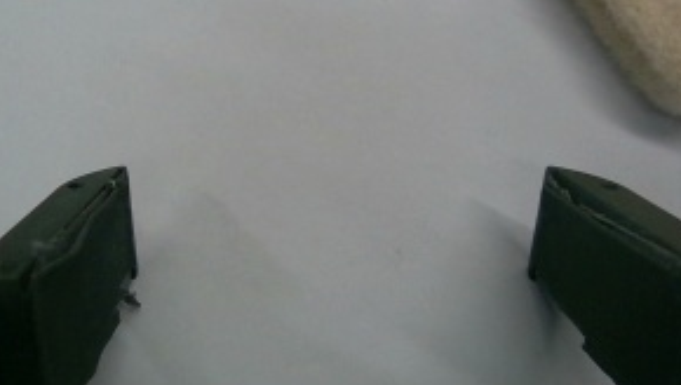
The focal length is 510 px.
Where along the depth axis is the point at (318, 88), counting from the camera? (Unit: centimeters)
12.3 cm
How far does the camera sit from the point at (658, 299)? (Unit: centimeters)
6.6 cm
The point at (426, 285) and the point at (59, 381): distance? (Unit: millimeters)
68 mm
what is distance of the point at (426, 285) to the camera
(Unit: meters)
0.105 m
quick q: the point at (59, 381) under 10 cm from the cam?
yes
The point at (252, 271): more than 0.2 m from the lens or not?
no
